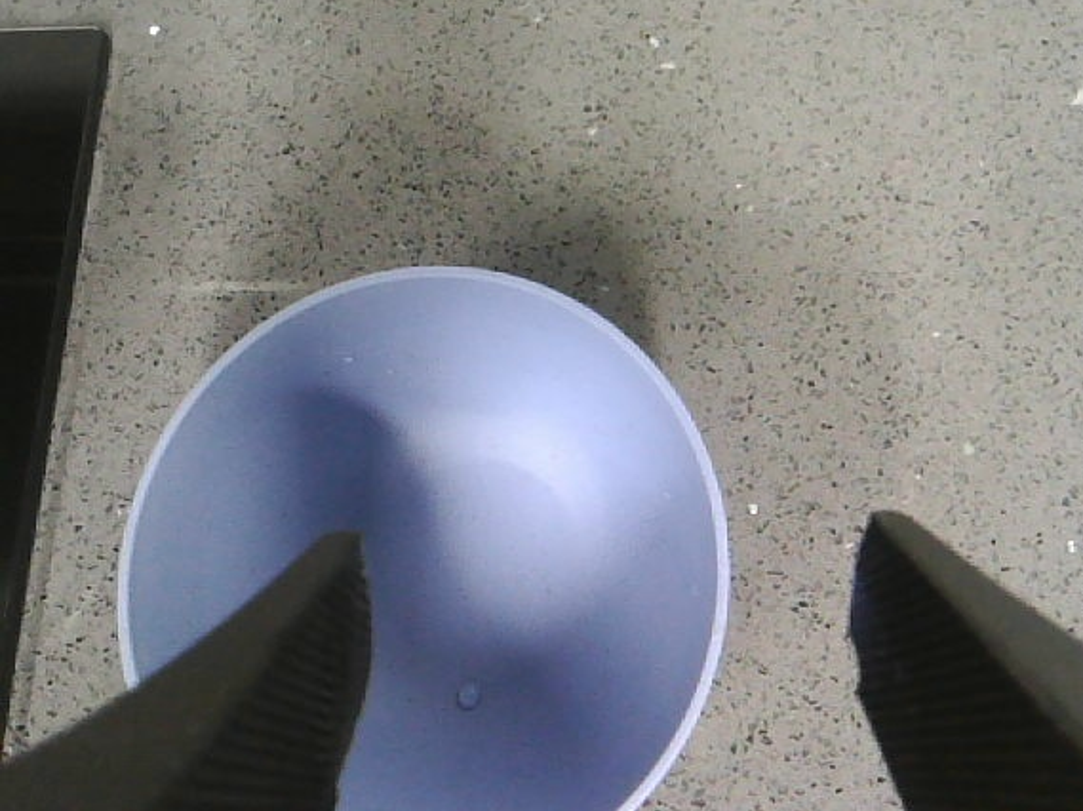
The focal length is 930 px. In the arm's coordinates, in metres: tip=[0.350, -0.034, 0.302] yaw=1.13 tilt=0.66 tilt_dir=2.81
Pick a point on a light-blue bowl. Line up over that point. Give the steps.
Light-blue bowl: pixel (459, 415)
Going straight down, the gripper lands at: (663, 607)
Gap right in the picture ≈ -0.064 m
Gap up in the picture ≈ 0.061 m
Picture right, in the arm's axes = (cos(yaw), sin(yaw)) = (cos(1.13), sin(1.13)) = (0.427, 0.904)
Picture up, in the arm's axes = (-sin(yaw), cos(yaw)) = (-0.904, 0.427)
Move = gap right × picture right + gap up × picture up = -0.064 × (0.427, 0.904) + 0.061 × (-0.904, 0.427) = (-0.082, -0.032) m
Goal = tip + move = (0.350, -0.034) + (-0.082, -0.032) = (0.268, -0.066) m
Length of the move = √((-0.082)² + (-0.032)²) = 0.088 m
Already lined up (within 0.02 m)? 0.088 ≥ 0.02, so no
